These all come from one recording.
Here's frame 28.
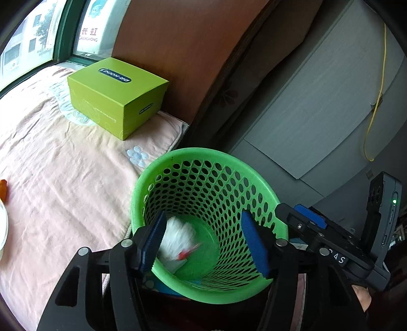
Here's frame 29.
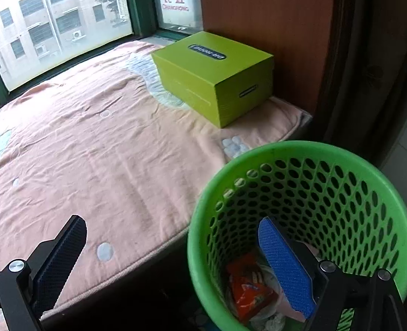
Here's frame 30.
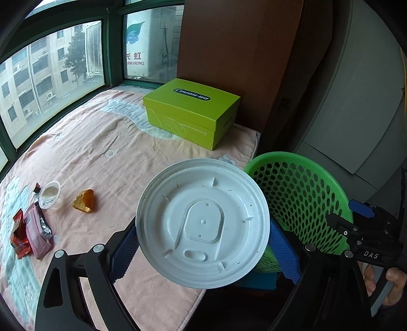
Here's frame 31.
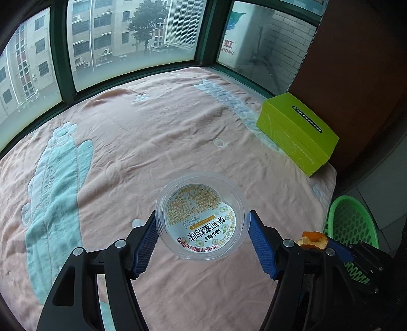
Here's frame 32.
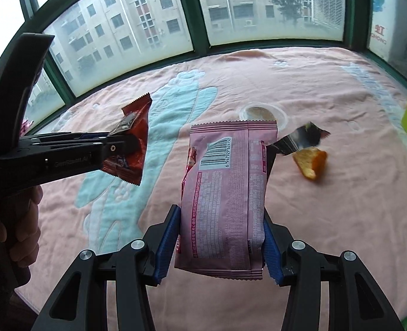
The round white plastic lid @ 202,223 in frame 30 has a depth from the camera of 10.8 centimeters.
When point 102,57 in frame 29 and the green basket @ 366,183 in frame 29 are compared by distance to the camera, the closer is the green basket @ 366,183 in frame 29.
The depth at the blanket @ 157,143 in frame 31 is 30.9 centimeters.
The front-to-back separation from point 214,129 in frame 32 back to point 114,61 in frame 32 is 40.2 centimeters.
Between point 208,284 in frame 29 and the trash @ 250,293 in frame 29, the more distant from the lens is the trash @ 250,293 in frame 29.
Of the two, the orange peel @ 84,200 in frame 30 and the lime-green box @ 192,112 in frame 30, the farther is the lime-green box.
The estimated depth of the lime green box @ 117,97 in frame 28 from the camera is 21.4 centimeters.
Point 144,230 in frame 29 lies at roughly 26.2 centimeters from the camera.
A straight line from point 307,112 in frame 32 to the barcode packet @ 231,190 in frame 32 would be 25.0 centimeters long.
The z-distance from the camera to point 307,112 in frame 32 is 27.0 centimeters.
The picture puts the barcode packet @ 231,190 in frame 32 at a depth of 11.1 centimeters.
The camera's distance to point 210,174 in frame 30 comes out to 12.1 centimeters.
